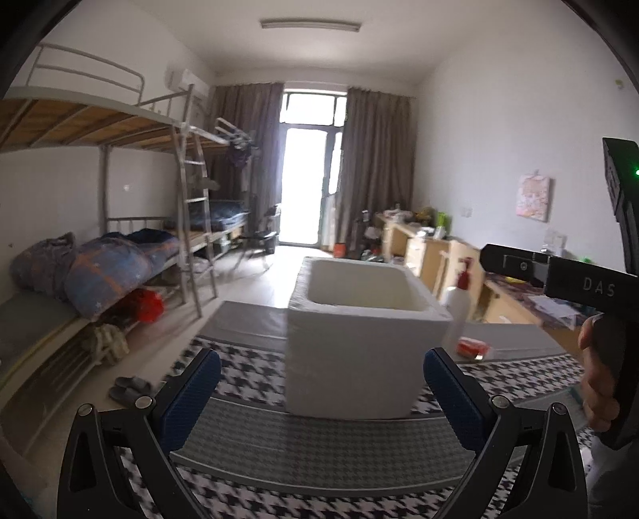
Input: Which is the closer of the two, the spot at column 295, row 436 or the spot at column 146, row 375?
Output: the spot at column 295, row 436
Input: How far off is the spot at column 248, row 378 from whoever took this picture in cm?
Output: 33 centimetres
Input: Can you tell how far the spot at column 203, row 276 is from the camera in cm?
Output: 245 centimetres
